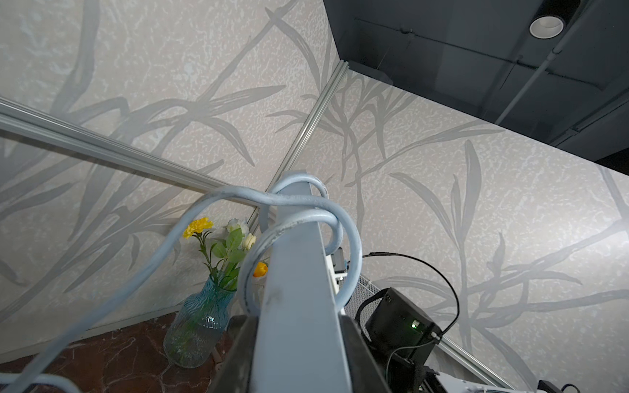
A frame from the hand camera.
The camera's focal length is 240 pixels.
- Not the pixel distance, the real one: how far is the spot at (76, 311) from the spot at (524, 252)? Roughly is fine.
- 42 inches
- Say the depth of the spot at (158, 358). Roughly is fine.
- 22 inches
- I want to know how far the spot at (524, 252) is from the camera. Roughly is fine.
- 27 inches
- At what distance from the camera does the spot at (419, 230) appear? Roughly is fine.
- 30 inches
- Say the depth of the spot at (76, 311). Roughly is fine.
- 19 inches
